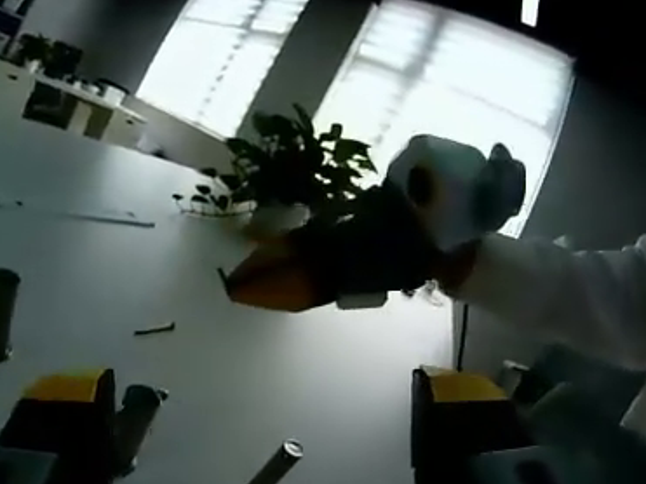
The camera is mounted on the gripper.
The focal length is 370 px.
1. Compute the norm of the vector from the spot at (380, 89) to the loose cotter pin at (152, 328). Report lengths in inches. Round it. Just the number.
105
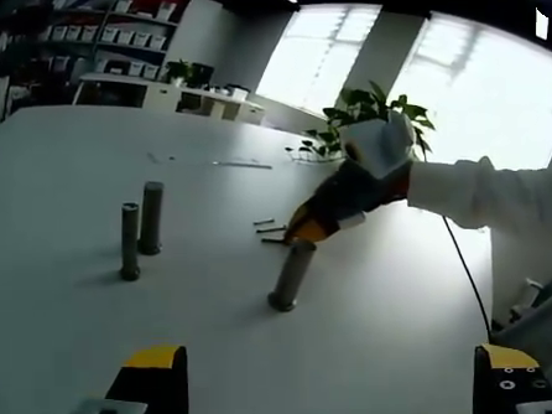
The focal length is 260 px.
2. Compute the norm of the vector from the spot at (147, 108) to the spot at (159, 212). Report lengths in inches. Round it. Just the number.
110
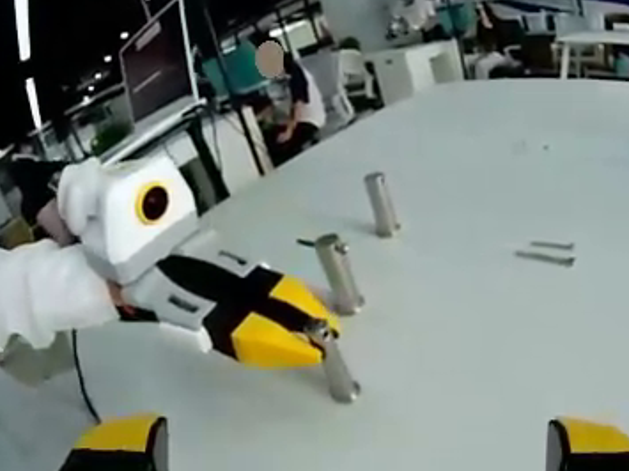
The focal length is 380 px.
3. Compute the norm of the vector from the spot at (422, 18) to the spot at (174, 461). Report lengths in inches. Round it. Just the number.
185
